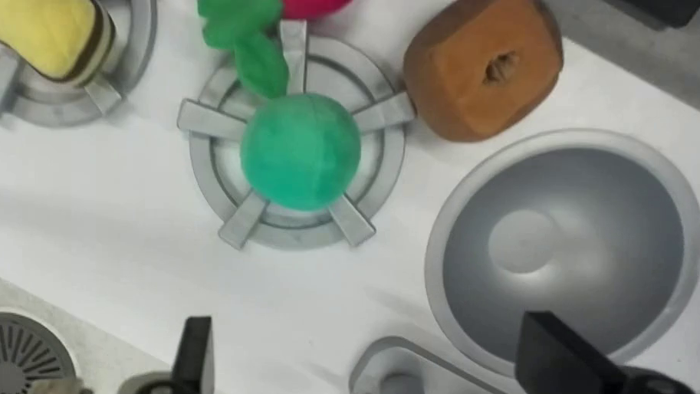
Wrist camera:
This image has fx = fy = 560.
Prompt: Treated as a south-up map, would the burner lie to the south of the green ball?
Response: No

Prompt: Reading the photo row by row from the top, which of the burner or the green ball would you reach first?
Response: The green ball

